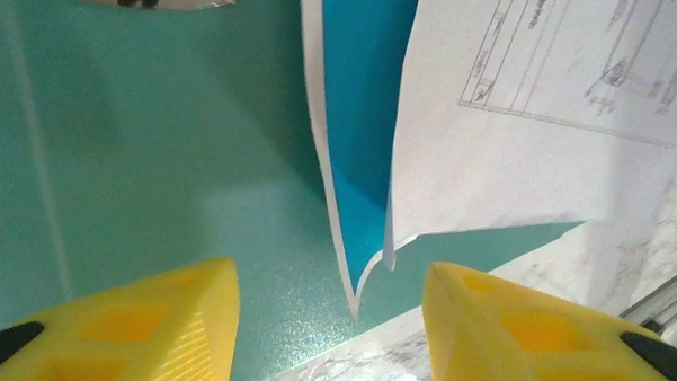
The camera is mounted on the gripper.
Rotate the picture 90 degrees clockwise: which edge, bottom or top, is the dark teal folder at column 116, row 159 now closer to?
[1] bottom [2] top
2
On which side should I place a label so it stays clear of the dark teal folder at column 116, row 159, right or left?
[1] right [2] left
1
